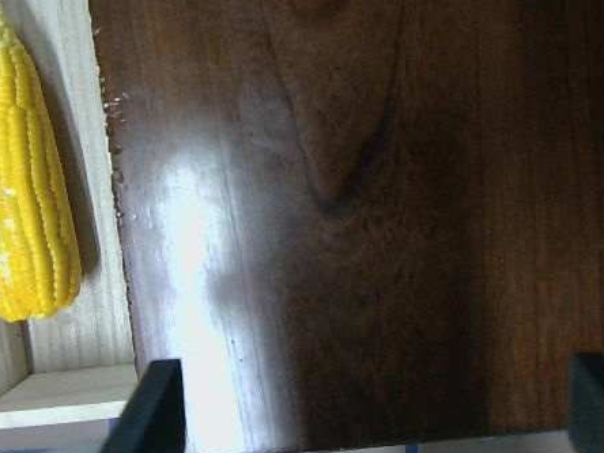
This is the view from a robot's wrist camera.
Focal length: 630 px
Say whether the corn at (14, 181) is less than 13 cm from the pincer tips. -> nope
